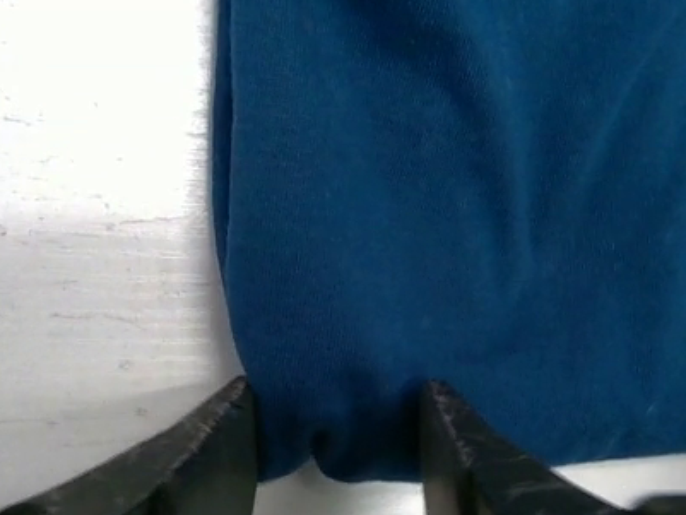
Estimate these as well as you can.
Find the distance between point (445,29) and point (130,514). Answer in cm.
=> 11.1
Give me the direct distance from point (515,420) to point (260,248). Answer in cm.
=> 7.6
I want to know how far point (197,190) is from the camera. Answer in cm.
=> 14.1
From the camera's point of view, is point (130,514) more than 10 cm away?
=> No.
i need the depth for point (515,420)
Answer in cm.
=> 16.0
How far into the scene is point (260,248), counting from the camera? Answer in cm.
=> 13.6
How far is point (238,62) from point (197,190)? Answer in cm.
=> 2.7
